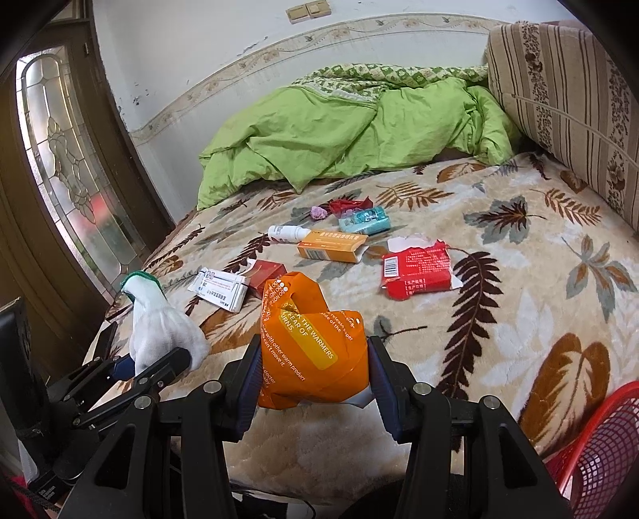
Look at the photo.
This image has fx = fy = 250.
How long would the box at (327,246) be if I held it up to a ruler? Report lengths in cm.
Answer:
It's 10.3 centimetres long.
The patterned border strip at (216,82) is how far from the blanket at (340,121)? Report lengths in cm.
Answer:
Estimated: 68.4 centimetres.
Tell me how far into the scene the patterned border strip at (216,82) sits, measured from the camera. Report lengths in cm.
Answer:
About 76.6 centimetres.
